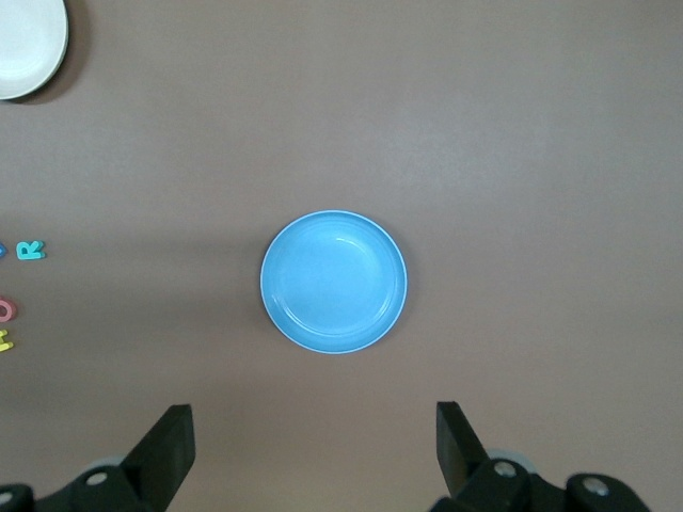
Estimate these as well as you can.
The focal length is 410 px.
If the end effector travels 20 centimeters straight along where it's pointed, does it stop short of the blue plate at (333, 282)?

Yes.

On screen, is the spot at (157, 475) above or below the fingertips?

Below.

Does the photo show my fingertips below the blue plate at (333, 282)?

Yes.

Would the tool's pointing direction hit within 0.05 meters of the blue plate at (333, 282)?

Yes.

